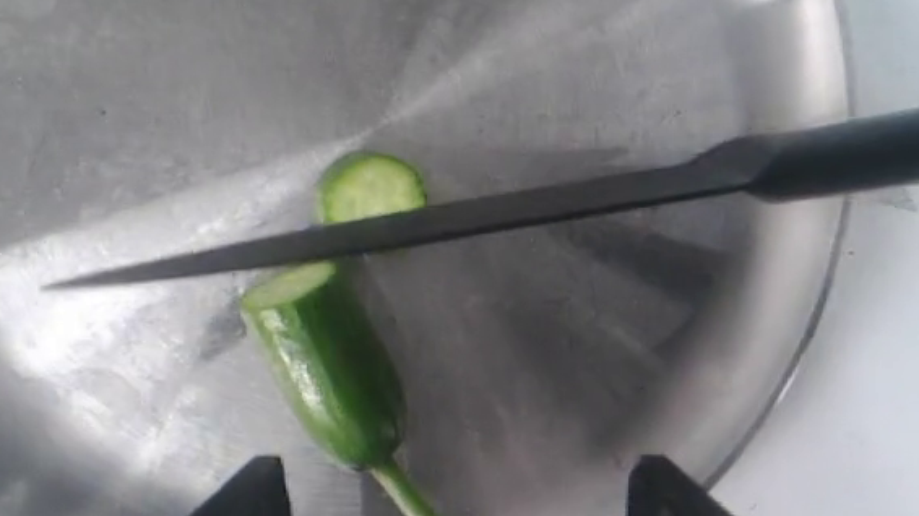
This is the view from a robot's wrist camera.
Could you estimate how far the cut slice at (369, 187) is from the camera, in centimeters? Estimated at 19.8 cm.
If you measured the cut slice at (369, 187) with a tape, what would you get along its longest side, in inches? I'd guess 1.1 in.
